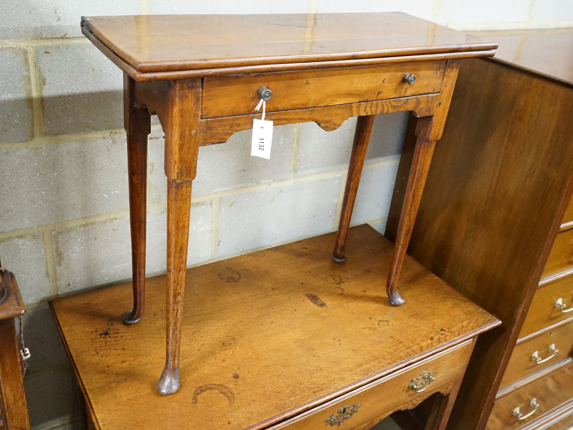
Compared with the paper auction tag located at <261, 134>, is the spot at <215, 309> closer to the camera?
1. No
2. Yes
1.
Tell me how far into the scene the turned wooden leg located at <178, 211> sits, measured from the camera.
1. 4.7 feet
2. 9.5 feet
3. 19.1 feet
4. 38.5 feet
1.
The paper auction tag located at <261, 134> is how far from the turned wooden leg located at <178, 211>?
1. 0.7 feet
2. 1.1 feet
1.
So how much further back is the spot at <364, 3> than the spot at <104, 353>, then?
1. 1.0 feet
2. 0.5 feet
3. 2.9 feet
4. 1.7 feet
1.
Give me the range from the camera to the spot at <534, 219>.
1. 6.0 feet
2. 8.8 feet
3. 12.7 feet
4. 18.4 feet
1.
